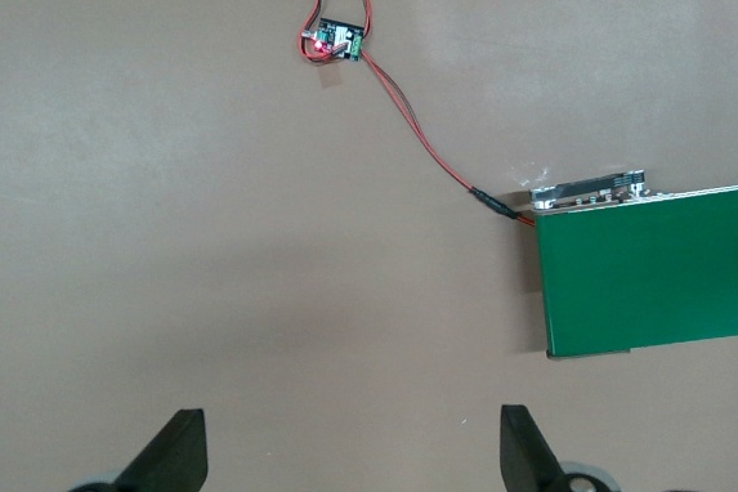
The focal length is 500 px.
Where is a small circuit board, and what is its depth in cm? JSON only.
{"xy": [336, 36], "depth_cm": 52.9}
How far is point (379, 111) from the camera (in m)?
0.55
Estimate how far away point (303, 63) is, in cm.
54.7
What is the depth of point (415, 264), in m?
0.58
